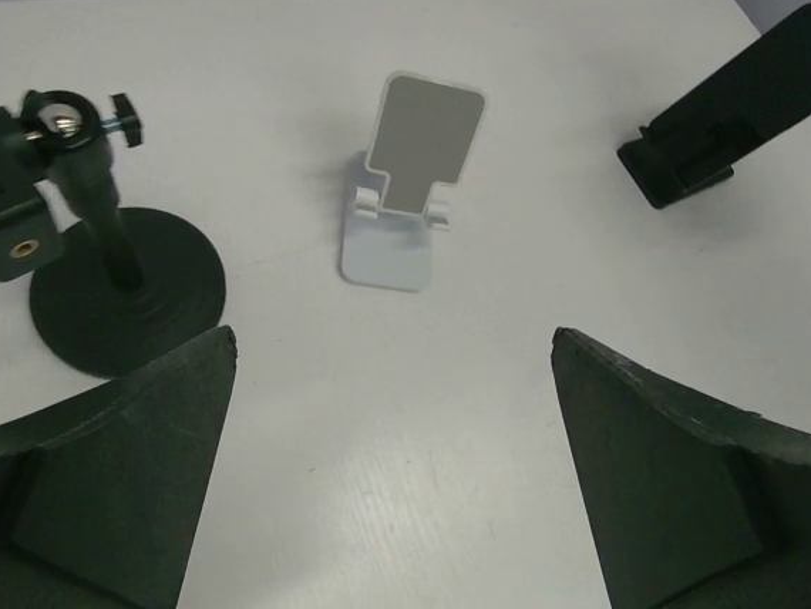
### Which direction and how far sideways to align the fingertips with the black stand seen at (791,71) in centimeters?
29.5 centimetres right.

### What distance separates the black stand seen at (791,71) from the camera in centimeters?
41.3 centimetres.

